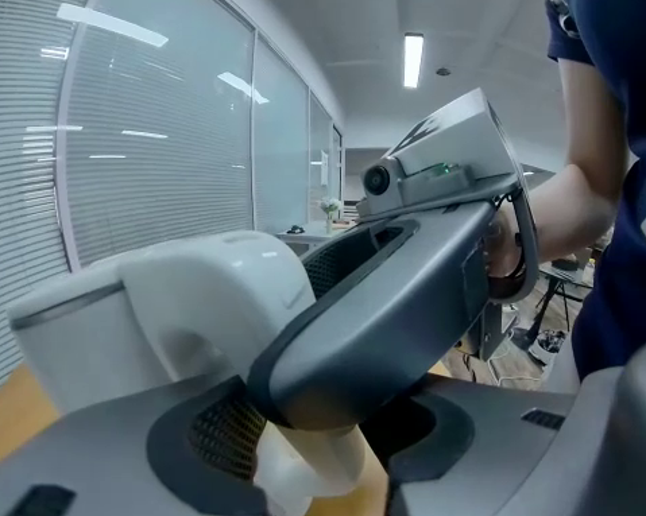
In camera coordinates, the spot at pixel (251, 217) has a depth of 4 feet.
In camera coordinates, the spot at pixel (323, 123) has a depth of 8 feet.
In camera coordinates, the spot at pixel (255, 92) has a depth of 4 feet.
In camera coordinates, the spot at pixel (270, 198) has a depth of 5 feet.
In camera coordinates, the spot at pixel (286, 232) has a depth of 5 feet.
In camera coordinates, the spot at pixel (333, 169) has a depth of 10 feet.
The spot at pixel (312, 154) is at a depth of 7 feet.
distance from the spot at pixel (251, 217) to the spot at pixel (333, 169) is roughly 8 feet
